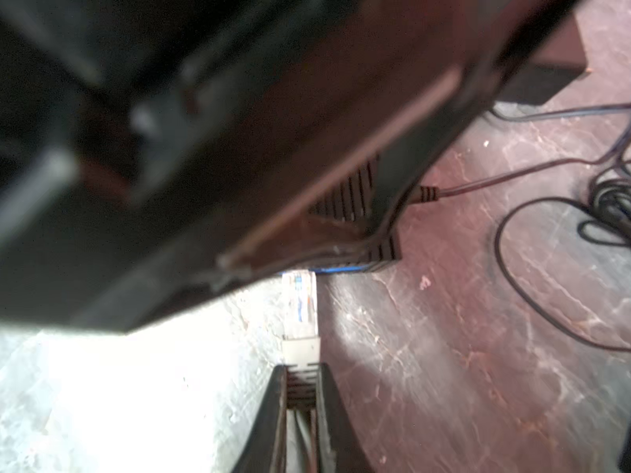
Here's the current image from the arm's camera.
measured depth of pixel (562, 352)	12.4 cm
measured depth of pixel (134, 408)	9.9 cm
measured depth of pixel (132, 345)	10.4 cm
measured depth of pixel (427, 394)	11.4 cm
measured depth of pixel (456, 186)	13.8 cm
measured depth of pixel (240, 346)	10.9 cm
